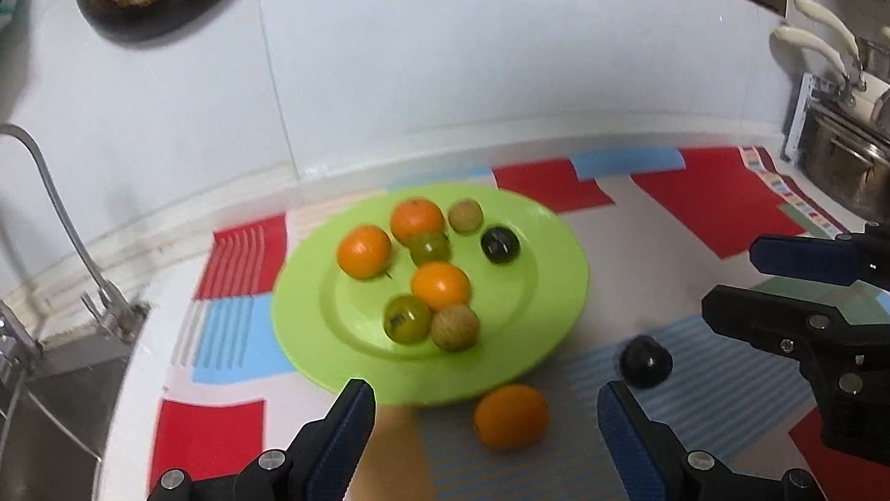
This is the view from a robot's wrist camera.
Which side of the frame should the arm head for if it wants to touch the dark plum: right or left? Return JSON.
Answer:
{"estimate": "right"}
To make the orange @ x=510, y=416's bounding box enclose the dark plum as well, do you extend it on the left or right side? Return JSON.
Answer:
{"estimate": "right"}
